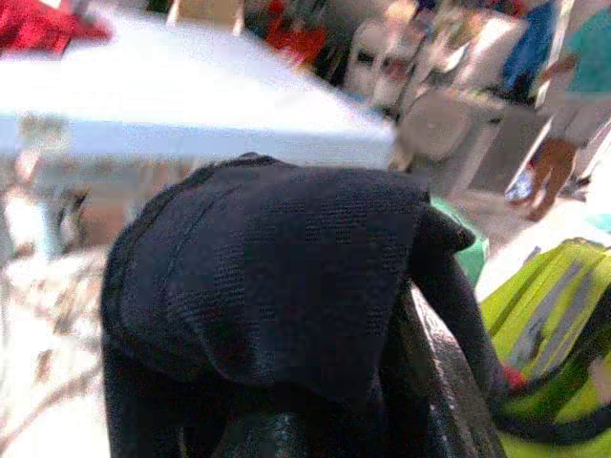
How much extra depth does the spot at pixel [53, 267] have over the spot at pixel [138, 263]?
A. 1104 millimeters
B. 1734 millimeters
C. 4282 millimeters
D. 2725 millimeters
A
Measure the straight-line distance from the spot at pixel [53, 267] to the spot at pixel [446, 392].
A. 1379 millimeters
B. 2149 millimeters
A
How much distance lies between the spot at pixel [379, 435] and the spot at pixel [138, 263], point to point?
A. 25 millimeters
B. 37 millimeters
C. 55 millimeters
C
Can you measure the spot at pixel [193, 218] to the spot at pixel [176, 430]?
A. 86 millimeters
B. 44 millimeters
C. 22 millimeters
B
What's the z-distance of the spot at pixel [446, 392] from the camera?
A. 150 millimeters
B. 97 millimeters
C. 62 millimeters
C
